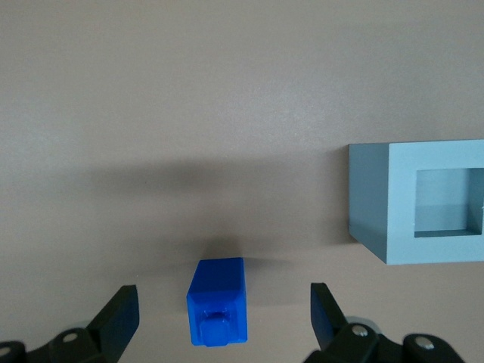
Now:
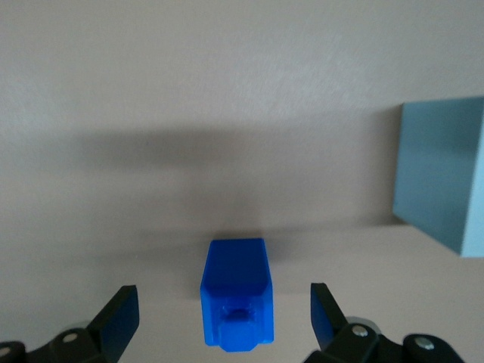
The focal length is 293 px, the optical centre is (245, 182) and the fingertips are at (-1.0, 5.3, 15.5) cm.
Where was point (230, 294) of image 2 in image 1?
[210, 300]
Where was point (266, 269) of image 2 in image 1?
[241, 280]
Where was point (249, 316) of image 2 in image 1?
[224, 317]
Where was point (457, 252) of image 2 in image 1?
[384, 262]
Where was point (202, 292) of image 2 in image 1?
[188, 299]
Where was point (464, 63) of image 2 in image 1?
[393, 112]
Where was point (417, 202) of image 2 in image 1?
[361, 224]
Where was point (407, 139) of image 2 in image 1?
[353, 173]
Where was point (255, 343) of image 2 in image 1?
[229, 339]
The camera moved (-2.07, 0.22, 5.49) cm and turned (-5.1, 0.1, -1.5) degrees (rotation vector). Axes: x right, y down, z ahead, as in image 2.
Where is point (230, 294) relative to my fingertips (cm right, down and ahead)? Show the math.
Match in image 1: (210, 300)
Lens distortion: small
Without the rotation = (210, 300) rotated by (5.1, -0.1, 1.5) degrees = (208, 270)
Shift in y = 270 − 294 = -24 px
Pixels from centre = 270 − 182 = 88 px
Depth = (focal length × move down − pixels from centre × move ahead) ÷ shift = (293 × 0.22 − 88 × 5.49) ÷ (-24) = (64.46 − 483.12) ÷ (-24) = -418.66 ÷ (-24) = 17.4 cm
Right of the camera = (x − centre x) × depth ÷ focal length = (230 − 245) × 17.4 ÷ 293 = -0.9 cm
Down from the camera = (y − centre y) × depth ÷ focal length = (294 − 182) × 17.4 ÷ 293 = 6.7 cm
From the fingertips = (right, down, depth) − fingertips = (-0.9, 6.7, 17.4) − (-1.0, 5.3, 15.5) = (0.1, 1.4, 1.9) cm
Between the fingers? no
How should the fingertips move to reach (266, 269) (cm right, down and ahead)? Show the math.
Match in image 1: (241, 280)
Lens distortion: small
Without the rotation = (241, 280) rotated by (5.1, -0.1, 1.5) degrees = (238, 252)
Shift in x = 238 − 266 = -28 px
Pixels from centre = 238 − 245 = -7 px
Depth = (focal length × move right − pixels from centre × move ahead) ÷ shift = (293 × (-2.07) − (-7) × 5.49) ÷ (-28) = (-606.51 − (-38.43)) ÷ (-28) = -568.08 ÷ (-28) = 20.3 cm
Right of the camera = (x − centre x) × depth ÷ focal length = (266 − 245) × 20.3 ÷ 293 = 1.5 cm
Down from the camera = (y − centre y) × depth ÷ focal length = (269 − 182) × 20.3 ÷ 293 = 6.0 cm
From the fingertips = (right, down, depth) − fingertips = (1.5, 6.0, 20.3) − (-1.0, 5.3, 15.5) = (2.5, 0.7, 4.8) cm
Between the fingers? no
